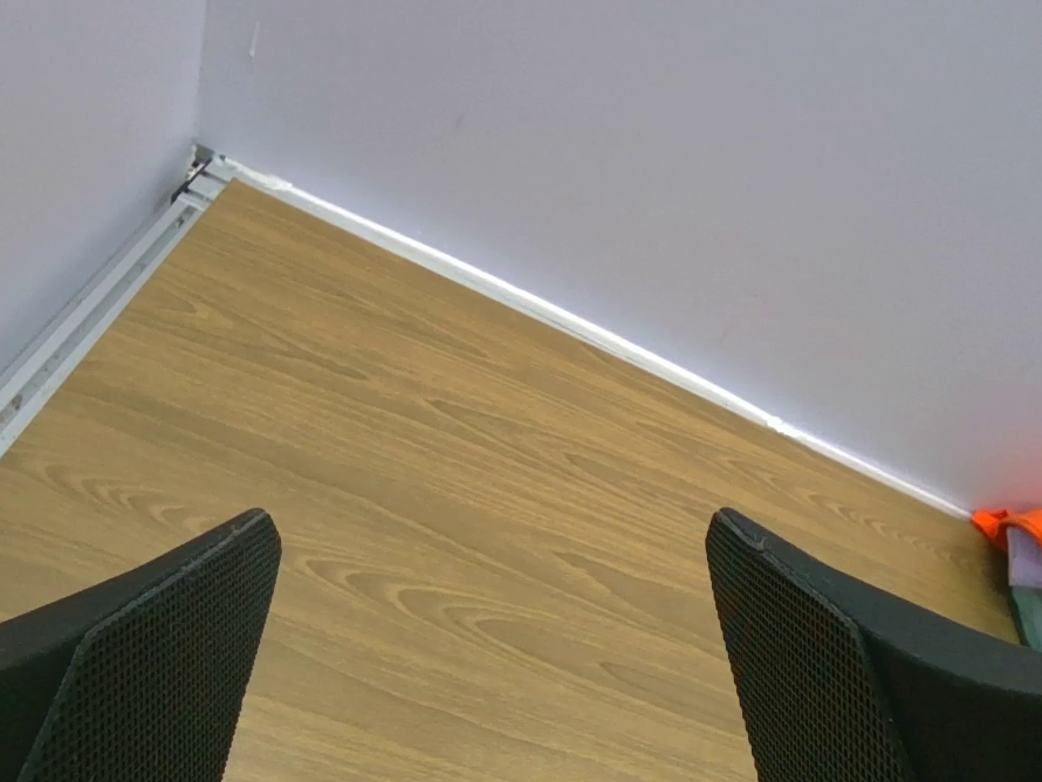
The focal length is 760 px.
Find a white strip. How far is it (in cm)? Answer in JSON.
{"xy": [393, 241], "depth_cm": 69.8}
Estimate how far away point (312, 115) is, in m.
0.64
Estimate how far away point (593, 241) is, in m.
0.68
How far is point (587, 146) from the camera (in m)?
0.61
